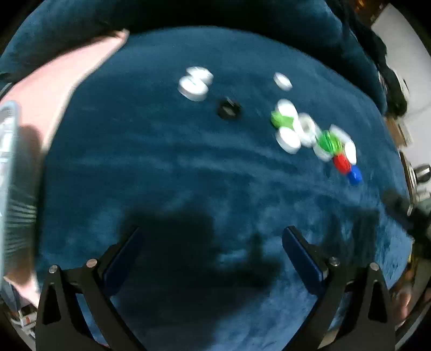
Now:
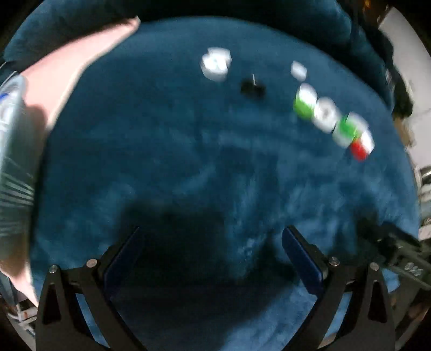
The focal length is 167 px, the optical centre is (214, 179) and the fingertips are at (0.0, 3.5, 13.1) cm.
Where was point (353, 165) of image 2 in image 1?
[333, 179]
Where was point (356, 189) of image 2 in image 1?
[335, 203]
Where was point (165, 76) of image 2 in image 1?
[146, 98]
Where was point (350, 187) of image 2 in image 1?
[329, 201]
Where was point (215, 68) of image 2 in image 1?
[193, 89]
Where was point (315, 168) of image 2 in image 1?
[290, 186]
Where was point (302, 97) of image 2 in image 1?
[280, 114]
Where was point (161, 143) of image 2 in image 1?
[142, 168]
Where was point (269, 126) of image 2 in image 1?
[244, 147]
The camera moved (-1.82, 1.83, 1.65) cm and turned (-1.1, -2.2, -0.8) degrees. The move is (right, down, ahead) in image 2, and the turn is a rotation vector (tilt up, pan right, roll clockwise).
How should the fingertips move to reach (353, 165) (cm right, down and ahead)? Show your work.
Same point in image 1: (333, 179)
Lens distortion: too large to triangulate
Estimated depth ≈ 17.8 cm
Right of the camera ≈ 20.0 cm
Down from the camera ≈ -2.0 cm
From the fingertips = (right, down, depth) − fingertips = (20.0, -2.0, 17.8) − (0.0, 3.5, 13.1) = (20.0, -5.5, 4.7) cm
Between the fingers? no
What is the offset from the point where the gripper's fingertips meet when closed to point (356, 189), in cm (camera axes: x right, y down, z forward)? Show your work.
Same point in image 1: (335, 203)
Lens distortion: too large to triangulate
Estimated depth ≈ 16.7 cm
Right of the camera ≈ 19.7 cm
Down from the camera ≈ 1.4 cm
From the fingertips = (right, down, depth) − fingertips = (19.7, 1.4, 16.7) − (0.0, 3.5, 13.1) = (19.7, -2.1, 3.6) cm
Between the fingers? no
